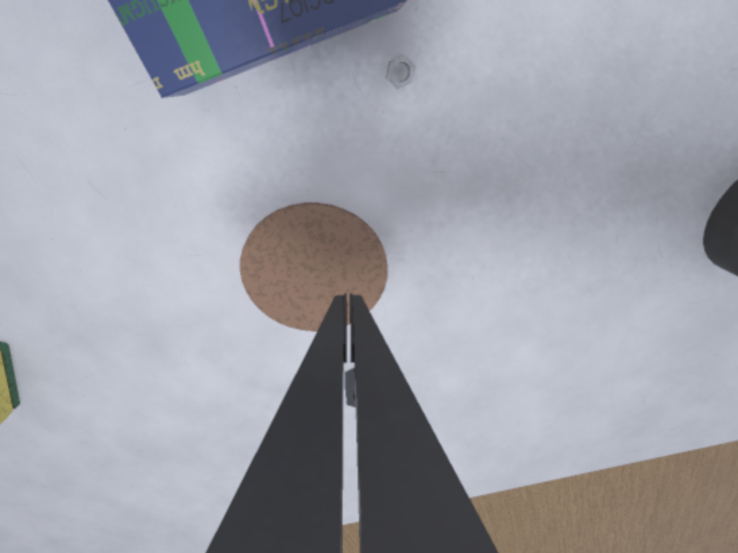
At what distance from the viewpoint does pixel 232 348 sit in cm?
25.4

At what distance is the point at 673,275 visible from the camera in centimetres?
24.9

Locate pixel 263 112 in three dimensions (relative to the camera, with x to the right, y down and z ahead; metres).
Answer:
(-0.057, -0.087, 0.170)

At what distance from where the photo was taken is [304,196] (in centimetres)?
19.6

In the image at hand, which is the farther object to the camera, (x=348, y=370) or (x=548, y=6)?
(x=348, y=370)

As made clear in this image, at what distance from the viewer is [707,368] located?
304mm

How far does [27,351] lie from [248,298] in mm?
175

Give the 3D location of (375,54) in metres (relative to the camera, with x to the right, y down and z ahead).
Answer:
(0.003, -0.111, 0.161)

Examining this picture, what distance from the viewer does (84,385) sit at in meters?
0.262

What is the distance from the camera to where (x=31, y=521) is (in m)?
0.360

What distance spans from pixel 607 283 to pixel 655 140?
9.8 cm

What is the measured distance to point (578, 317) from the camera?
0.263 meters

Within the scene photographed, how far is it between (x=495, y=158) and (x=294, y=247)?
0.131 m

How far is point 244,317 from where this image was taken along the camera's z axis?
23.9cm

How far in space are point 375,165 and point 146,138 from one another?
0.126 meters

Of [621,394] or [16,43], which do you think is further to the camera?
[621,394]

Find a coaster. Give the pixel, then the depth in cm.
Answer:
(310, 263), 21.6 cm

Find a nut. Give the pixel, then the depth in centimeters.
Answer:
(410, 72), 16.1 centimeters

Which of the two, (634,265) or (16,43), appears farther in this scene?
(634,265)
